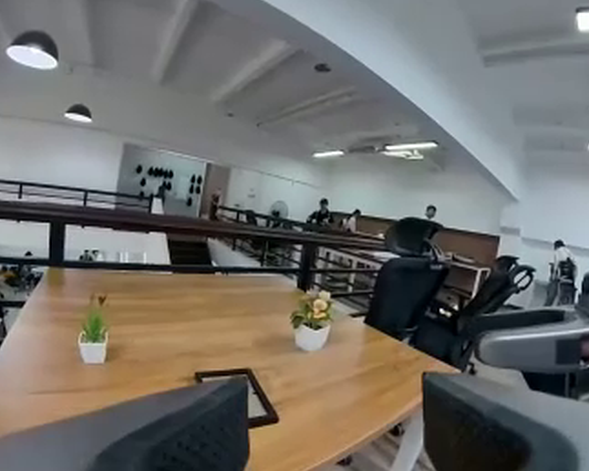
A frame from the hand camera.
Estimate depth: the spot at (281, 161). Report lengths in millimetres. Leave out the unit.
6011
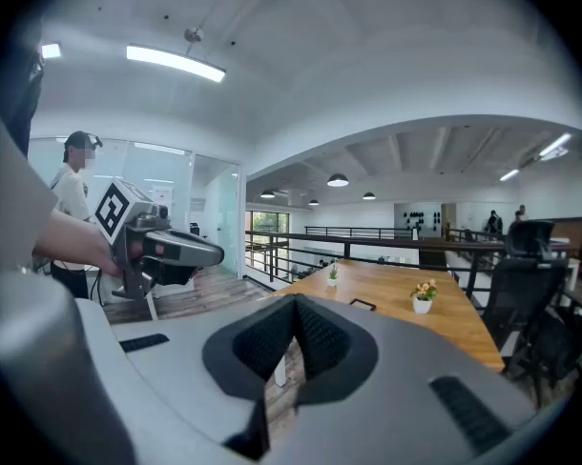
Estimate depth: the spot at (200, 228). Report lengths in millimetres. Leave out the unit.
4104
